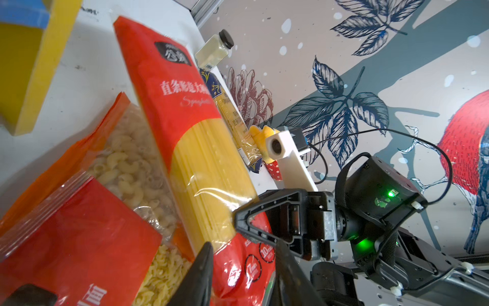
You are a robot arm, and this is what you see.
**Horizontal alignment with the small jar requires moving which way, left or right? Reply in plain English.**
To grasp the small jar, the jaws have to slide left.

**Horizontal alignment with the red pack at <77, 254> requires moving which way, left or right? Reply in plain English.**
To grasp the red pack at <77, 254>, the jaws have to slide left.

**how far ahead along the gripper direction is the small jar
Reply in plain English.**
The forward offset of the small jar from the gripper's fingertips along the approach axis is 17.0 inches.

